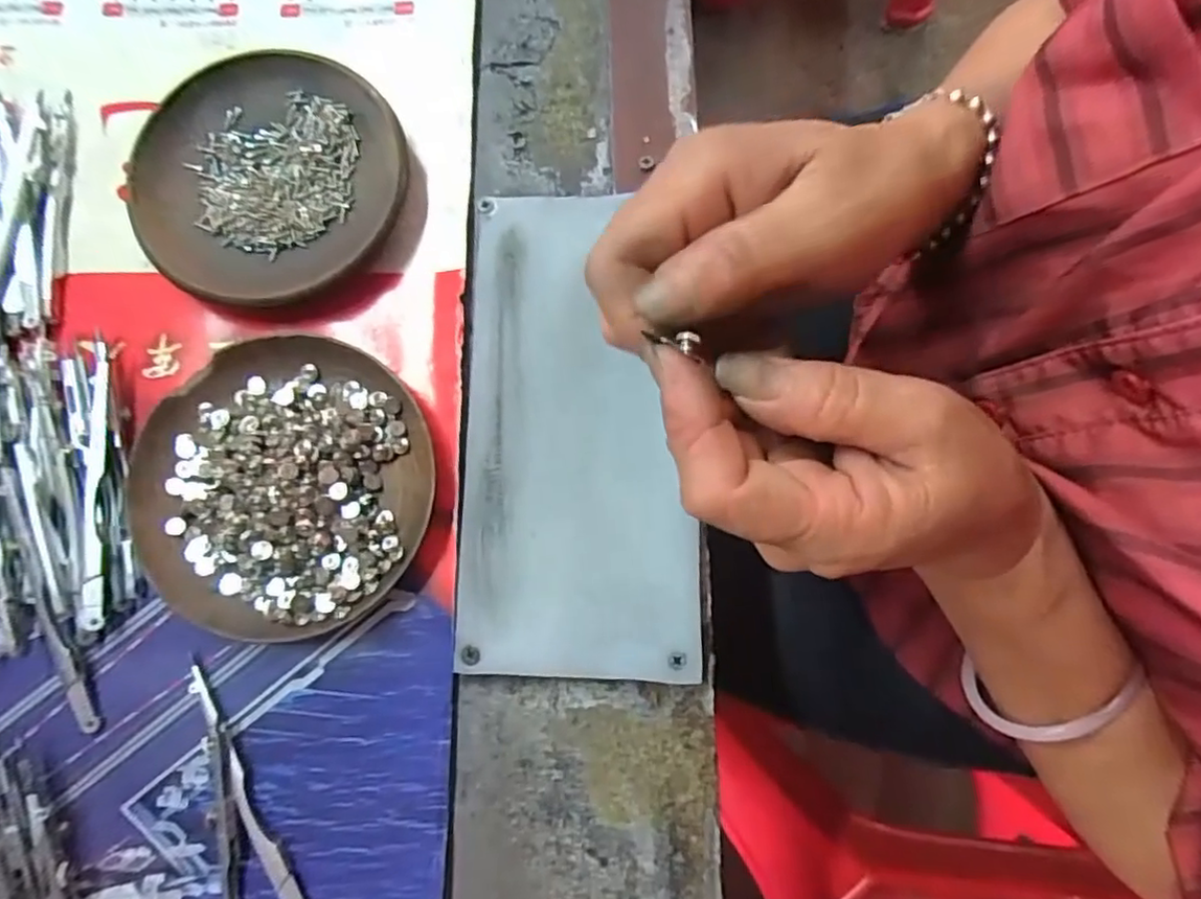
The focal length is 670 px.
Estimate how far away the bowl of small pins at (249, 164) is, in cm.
28.6
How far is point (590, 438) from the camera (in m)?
0.26
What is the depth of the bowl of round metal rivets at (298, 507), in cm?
25.8
